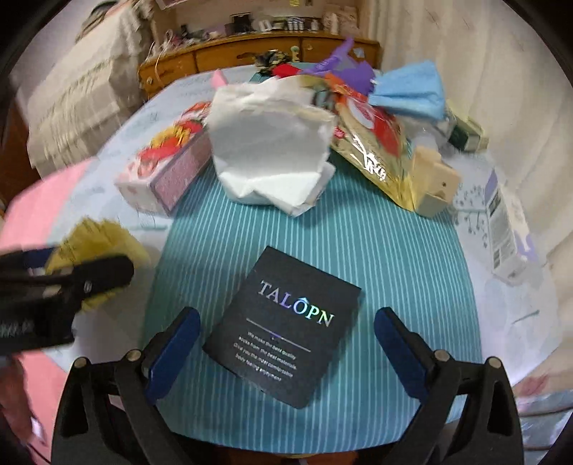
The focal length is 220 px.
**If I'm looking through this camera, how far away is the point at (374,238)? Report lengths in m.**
0.141

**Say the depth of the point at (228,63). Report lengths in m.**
0.715

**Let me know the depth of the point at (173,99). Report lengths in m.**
0.319

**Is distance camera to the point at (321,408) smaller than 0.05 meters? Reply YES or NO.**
NO.

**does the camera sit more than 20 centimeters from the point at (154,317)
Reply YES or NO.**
NO.

